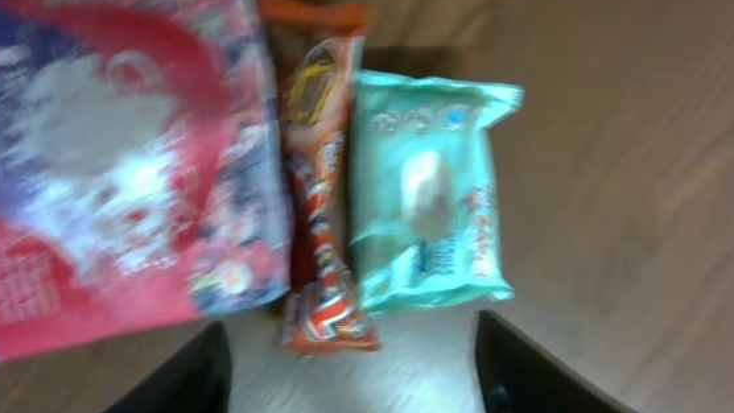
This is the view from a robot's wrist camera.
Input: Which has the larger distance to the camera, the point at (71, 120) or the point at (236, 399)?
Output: The point at (236, 399) is deeper.
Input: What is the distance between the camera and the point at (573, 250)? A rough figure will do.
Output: The depth is 0.28 meters.
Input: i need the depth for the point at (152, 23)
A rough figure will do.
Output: Depth: 0.15 meters.
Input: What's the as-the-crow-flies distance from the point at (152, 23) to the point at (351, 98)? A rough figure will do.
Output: Somewhere around 0.09 meters.
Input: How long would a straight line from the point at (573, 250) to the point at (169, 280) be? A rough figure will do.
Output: Straight line: 0.24 meters.
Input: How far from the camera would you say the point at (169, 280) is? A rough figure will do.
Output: Looks like 0.16 meters.
